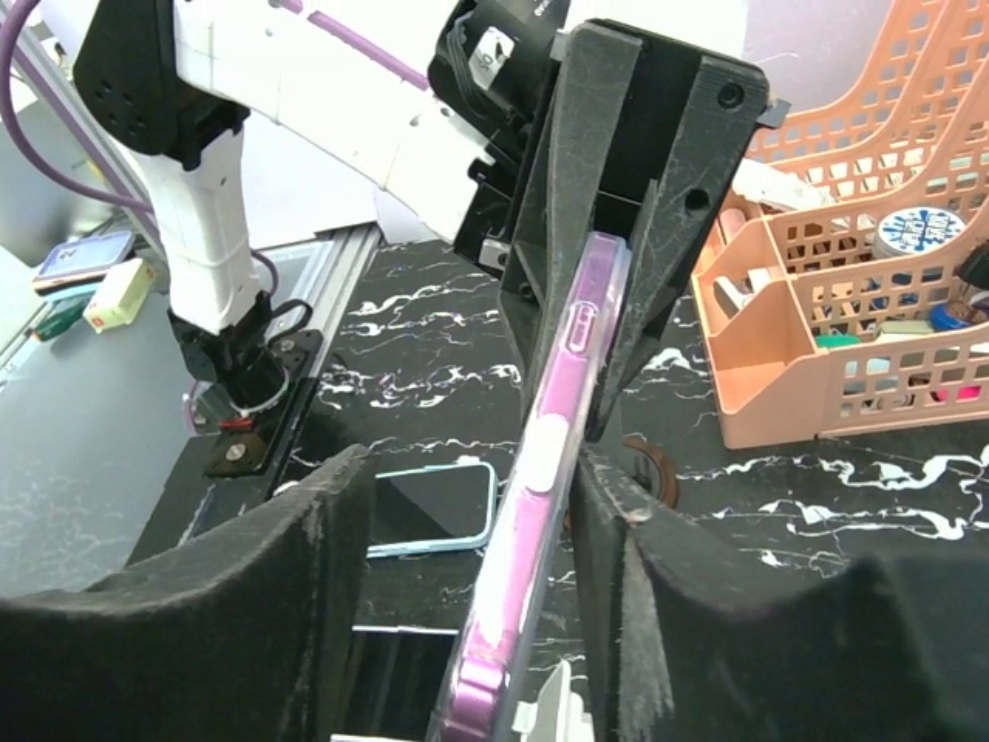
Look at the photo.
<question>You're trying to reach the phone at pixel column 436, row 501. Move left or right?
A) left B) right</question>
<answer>A)</answer>
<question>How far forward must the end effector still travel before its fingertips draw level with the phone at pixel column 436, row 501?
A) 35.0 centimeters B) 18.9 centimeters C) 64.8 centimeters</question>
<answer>B)</answer>
